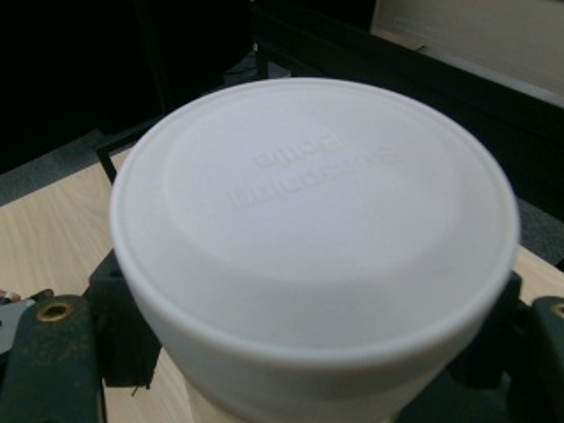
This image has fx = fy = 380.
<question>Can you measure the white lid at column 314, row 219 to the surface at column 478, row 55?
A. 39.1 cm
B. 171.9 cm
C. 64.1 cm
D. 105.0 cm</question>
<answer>B. 171.9 cm</answer>
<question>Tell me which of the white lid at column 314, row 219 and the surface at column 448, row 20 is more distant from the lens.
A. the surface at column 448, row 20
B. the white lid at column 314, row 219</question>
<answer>A. the surface at column 448, row 20</answer>
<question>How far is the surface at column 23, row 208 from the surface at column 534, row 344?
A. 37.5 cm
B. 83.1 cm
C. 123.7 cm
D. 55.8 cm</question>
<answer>D. 55.8 cm</answer>
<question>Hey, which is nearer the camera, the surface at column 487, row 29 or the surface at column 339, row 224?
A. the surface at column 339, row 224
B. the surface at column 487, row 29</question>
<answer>A. the surface at column 339, row 224</answer>
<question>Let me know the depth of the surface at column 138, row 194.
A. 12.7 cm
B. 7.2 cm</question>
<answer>B. 7.2 cm</answer>
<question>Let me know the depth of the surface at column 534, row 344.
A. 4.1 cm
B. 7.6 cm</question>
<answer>B. 7.6 cm</answer>
